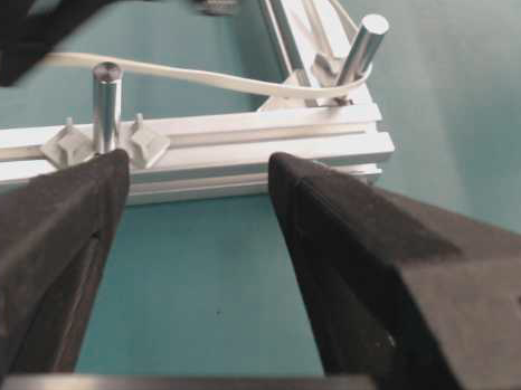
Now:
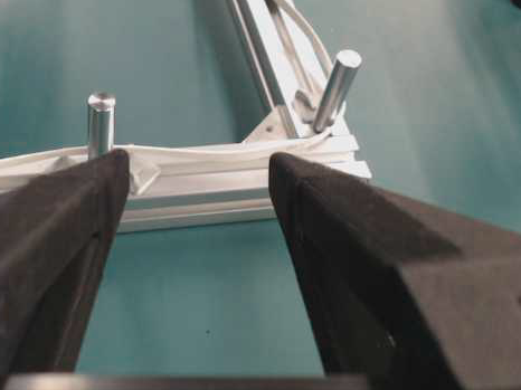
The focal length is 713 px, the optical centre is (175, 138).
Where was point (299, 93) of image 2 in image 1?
[318, 57]
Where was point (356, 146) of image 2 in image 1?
[378, 116]
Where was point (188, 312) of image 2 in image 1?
[198, 291]
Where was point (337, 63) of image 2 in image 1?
[362, 28]
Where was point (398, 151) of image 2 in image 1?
[422, 118]
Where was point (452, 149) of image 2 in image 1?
[478, 116]
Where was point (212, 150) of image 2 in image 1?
[226, 120]
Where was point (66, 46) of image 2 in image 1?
hidden
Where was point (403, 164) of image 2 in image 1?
[426, 133]
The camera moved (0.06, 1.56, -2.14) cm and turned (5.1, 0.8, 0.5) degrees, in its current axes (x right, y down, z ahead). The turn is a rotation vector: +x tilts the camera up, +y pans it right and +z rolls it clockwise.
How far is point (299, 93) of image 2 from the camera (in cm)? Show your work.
Same point in image 1: (318, 57)
Lens distortion: small
Corrected for the turn = (318, 57) rotated by (-5.1, -0.8, -0.5) degrees = (306, 120)
Shift in y = 120 − 93 = 27 px
Pixels from centre = 120 − 138 = -18 px
Depth = (focal length × move down − pixels from centre × move ahead) / shift = (713 × 1.56 − (-18) × (-2.14)) / 27 = (1112.28 − 38.52) / 27 = 1073.76 / 27 = 39.8 cm
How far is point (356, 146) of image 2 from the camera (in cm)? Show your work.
Same point in image 1: (378, 116)
Lens distortion: small
Corrected for the turn = (378, 116) rotated by (-5.1, -0.8, -0.5) degrees = (368, 178)
Shift in y = 178 − 146 = 32 px
Pixels from centre = 178 − 138 = 40 px
Depth = (focal length × move down − pixels from centre × move ahead) / shift = (713 × 1.56 − 40 × (-2.14)) / 32 = (1112.28 − (-85.6)) / 32 = 1197.88 / 32 = 37.4 cm
